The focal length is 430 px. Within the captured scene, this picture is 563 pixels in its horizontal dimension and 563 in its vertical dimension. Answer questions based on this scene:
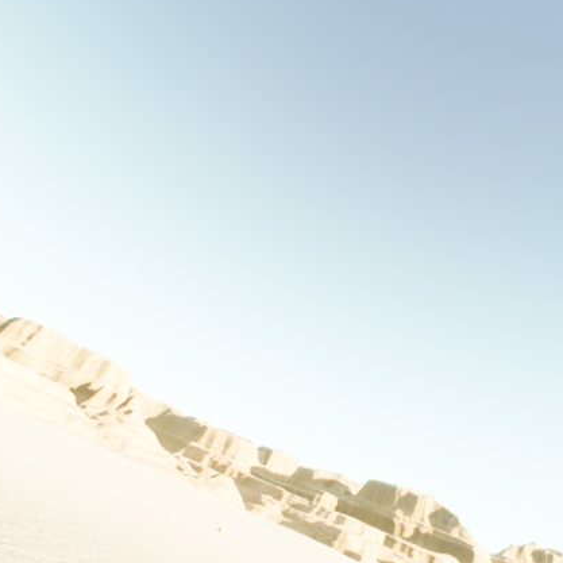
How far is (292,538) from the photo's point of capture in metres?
74.3

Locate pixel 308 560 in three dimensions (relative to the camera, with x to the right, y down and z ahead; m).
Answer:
(3.14, 33.17, 47.23)

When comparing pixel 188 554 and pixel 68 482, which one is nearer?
pixel 188 554

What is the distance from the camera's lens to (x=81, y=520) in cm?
1921

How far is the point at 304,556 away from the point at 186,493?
84.4 feet

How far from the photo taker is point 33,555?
12.3 meters

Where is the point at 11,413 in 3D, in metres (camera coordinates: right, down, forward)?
(-41.79, 21.03, 64.97)

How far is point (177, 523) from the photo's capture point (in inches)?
1238

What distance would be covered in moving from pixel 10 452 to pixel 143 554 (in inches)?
679

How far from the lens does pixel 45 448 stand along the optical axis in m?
41.1

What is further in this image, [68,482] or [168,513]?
[168,513]

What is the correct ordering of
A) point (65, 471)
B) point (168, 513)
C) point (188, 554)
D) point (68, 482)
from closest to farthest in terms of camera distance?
1. point (188, 554)
2. point (68, 482)
3. point (65, 471)
4. point (168, 513)

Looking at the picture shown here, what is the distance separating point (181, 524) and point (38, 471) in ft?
37.5

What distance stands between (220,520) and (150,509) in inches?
772

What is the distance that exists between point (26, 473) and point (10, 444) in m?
10.9

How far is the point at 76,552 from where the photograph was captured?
14.3 metres

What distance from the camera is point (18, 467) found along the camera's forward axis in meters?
25.2

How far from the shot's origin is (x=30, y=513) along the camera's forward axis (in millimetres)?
16611

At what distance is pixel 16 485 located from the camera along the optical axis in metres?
20.5

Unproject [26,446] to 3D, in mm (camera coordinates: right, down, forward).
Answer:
(-22595, 14877, 36820)

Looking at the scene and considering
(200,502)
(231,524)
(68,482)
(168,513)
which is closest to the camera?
(68,482)

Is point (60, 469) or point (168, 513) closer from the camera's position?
point (60, 469)

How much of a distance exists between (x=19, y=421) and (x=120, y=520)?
46.8 meters
